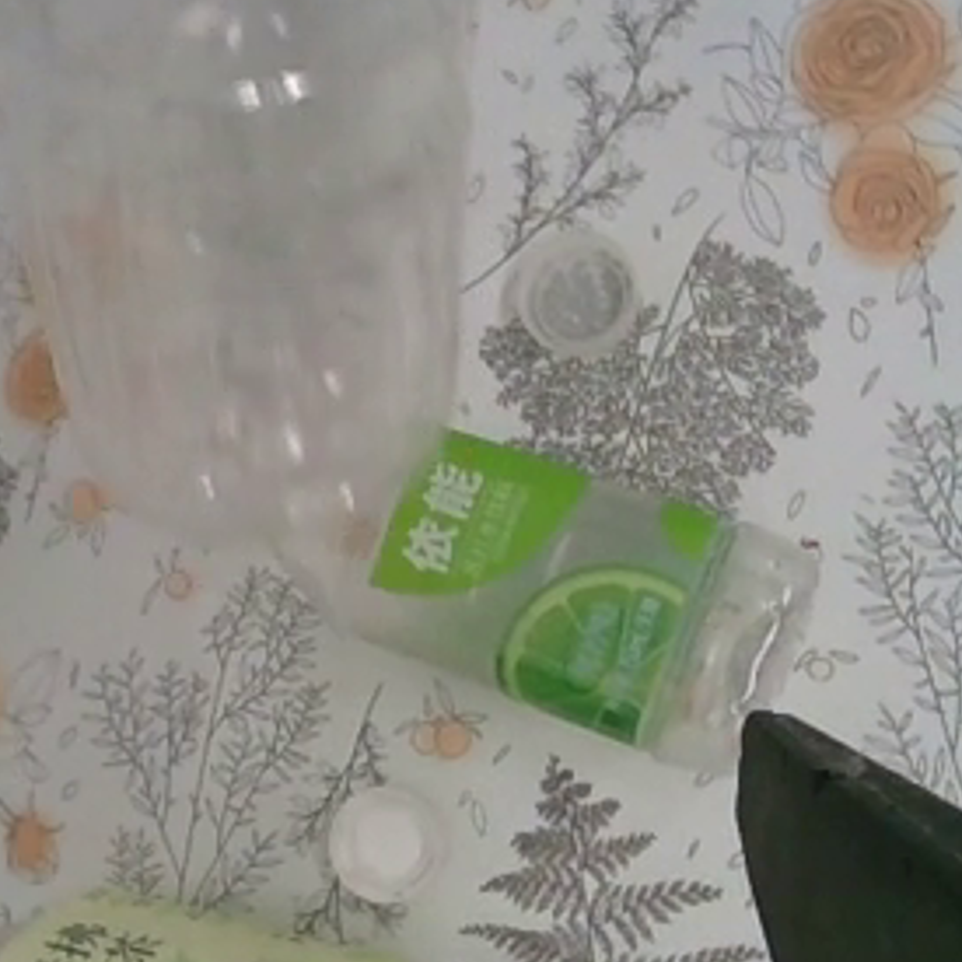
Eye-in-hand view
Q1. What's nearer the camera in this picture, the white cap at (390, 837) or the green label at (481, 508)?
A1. The green label

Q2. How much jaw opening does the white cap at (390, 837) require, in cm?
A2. 3.2 cm

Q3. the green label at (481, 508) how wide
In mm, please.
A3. 34 mm

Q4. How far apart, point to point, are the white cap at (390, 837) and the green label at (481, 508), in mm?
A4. 104 mm

